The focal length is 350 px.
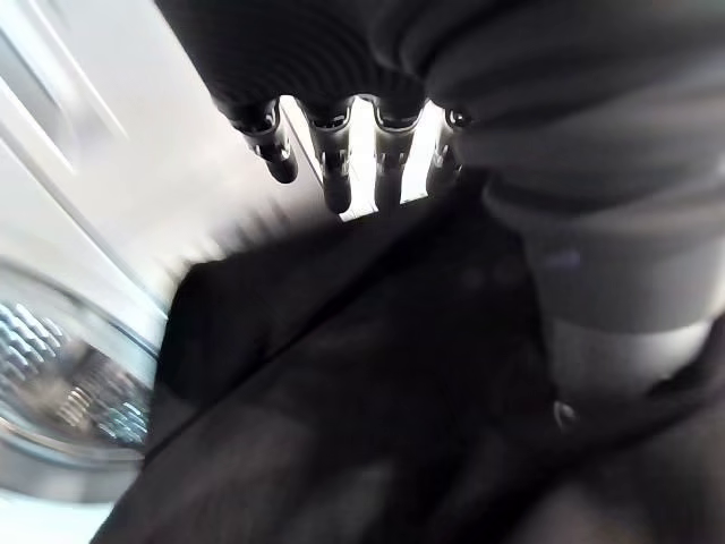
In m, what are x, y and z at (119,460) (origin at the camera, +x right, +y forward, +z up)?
(-0.301, 0.426, -0.200)

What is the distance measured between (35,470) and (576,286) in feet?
1.900

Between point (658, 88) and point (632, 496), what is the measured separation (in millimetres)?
82

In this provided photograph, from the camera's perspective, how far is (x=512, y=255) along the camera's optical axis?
0.129 meters

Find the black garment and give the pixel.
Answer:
(341,387)

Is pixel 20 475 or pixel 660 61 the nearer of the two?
pixel 660 61

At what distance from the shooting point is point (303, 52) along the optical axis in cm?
6.7

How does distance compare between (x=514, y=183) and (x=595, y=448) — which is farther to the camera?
(x=595, y=448)

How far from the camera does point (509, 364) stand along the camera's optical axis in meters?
0.111

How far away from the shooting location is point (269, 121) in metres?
0.113

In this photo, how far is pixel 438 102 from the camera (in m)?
0.065

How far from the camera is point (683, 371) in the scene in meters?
0.074

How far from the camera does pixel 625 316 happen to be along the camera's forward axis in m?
0.062

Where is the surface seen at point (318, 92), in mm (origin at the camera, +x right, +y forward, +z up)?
(-11, 76, 43)

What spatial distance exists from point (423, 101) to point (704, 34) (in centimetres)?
5.7

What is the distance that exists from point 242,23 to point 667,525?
0.142 meters

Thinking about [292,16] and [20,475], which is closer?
[292,16]

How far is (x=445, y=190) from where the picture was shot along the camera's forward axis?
0.141 m
